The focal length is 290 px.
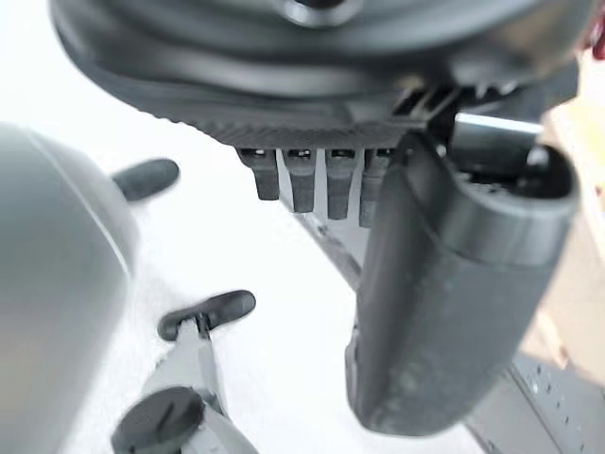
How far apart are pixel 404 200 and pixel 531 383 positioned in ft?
1.37

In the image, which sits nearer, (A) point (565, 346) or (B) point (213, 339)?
(A) point (565, 346)

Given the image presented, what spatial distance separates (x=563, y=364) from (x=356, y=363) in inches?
13.01

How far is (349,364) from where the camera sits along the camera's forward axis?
88 millimetres

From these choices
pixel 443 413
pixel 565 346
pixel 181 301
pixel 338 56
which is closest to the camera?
pixel 338 56

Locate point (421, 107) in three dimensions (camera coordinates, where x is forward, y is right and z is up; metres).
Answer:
(0.055, 0.020, 0.025)

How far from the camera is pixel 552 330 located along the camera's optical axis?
0.27 m

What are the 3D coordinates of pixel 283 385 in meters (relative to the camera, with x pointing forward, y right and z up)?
(0.634, -0.076, -0.326)

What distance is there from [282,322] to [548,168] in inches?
24.69

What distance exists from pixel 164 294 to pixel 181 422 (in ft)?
1.08

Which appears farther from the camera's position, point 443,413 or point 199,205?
point 199,205

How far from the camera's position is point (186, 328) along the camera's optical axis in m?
0.55

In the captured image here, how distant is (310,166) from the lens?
0.12 meters

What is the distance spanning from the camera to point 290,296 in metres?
0.64

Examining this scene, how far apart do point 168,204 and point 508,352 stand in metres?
0.61

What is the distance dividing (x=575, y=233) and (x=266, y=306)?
1.775ft

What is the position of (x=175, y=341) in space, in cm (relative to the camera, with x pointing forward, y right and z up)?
(54.5, -27.0, -19.8)

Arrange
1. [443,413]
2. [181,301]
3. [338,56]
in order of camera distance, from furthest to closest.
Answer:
[181,301], [443,413], [338,56]

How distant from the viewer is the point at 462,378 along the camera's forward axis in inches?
2.64

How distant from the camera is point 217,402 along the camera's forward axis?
0.35 m

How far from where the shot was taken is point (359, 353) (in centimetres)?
7.9

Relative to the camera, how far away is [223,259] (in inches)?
23.49

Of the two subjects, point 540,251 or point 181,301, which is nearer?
point 540,251
